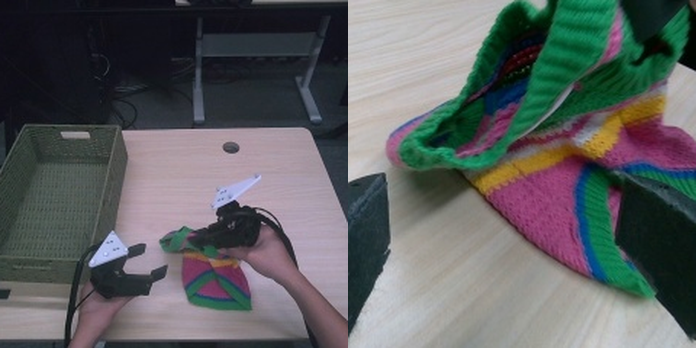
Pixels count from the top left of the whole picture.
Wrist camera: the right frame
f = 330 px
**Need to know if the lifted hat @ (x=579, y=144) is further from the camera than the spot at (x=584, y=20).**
yes

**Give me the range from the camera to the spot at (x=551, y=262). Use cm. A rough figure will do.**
Maybe 18cm.

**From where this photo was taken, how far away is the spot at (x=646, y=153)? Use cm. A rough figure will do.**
It's roughly 25cm from the lens.

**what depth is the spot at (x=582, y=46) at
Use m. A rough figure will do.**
0.11m or so.

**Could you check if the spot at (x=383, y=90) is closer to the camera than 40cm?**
yes

